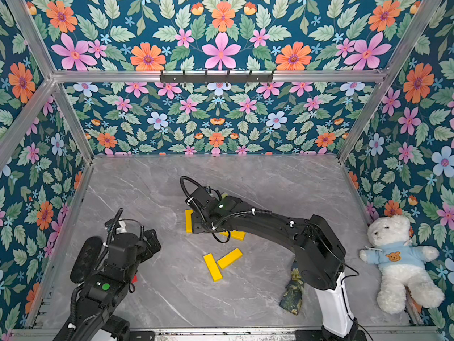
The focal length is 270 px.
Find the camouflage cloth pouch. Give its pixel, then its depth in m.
(291, 300), 0.805 m
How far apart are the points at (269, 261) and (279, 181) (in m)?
0.369
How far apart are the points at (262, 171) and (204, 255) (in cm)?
47.0
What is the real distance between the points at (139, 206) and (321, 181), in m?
0.772
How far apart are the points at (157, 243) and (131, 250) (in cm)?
13.3
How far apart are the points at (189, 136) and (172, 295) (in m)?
0.656
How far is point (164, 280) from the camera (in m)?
0.878
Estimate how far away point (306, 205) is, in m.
1.067
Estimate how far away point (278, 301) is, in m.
0.828
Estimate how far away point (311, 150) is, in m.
1.252
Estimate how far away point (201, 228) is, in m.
0.825
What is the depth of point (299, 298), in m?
0.812
